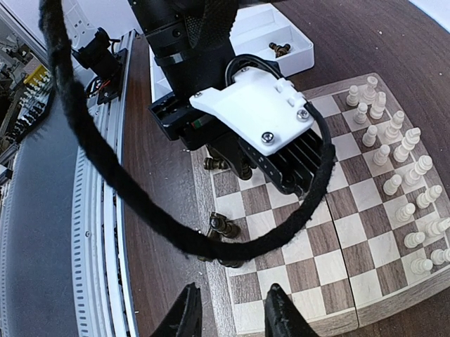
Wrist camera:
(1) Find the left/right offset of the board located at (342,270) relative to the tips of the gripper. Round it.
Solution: right by 4 in
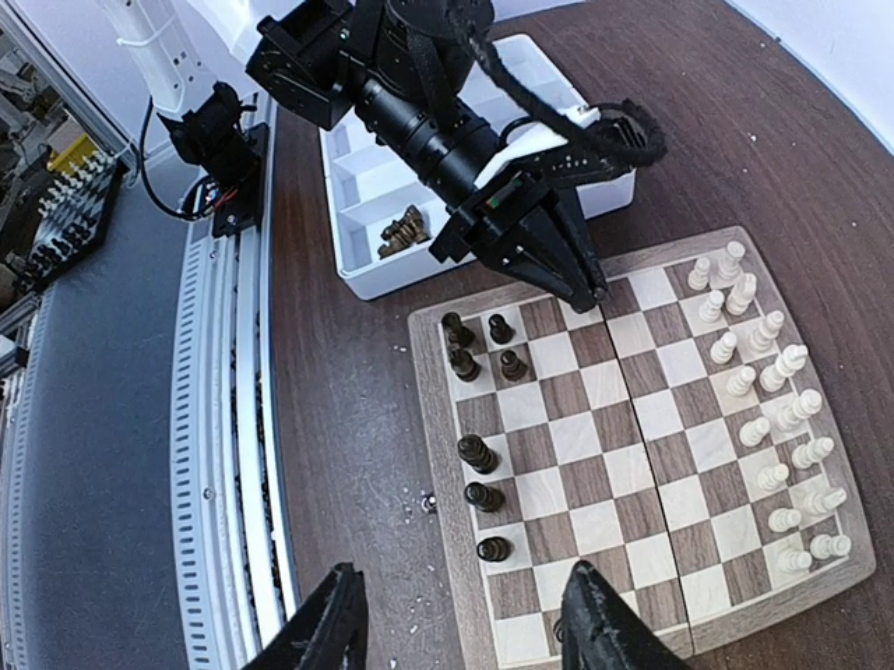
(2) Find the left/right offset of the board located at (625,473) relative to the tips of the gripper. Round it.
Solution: right by 4 in
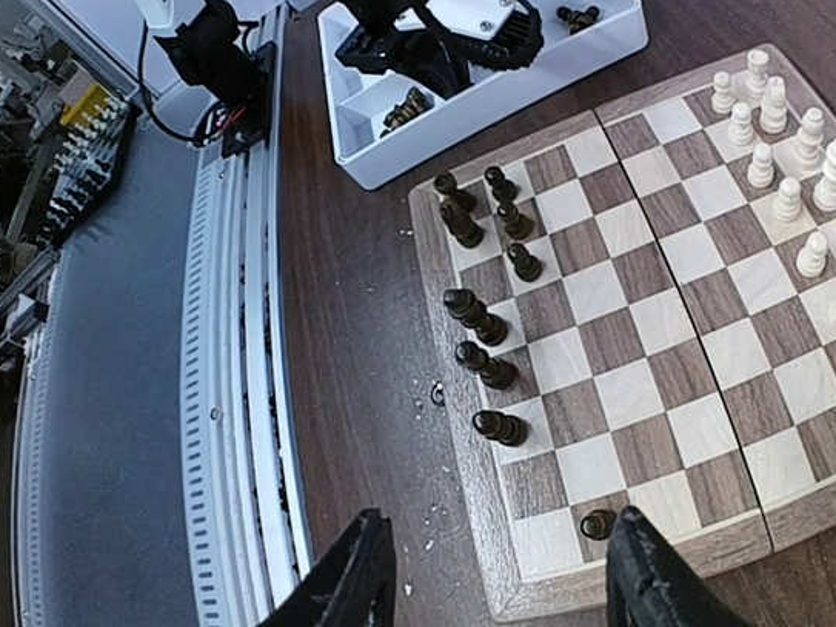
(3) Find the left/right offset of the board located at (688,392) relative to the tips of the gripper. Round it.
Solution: right by 4 in
